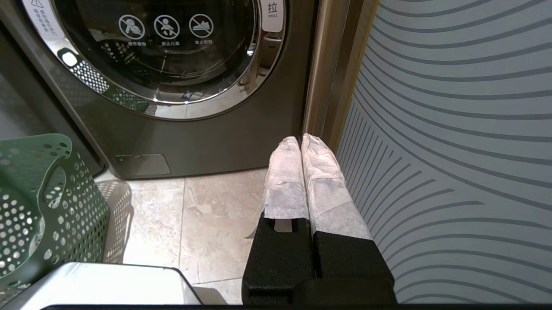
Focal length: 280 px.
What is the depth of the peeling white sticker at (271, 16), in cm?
64.0
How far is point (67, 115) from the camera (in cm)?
82.4
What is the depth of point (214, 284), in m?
0.80
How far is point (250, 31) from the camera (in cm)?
65.6
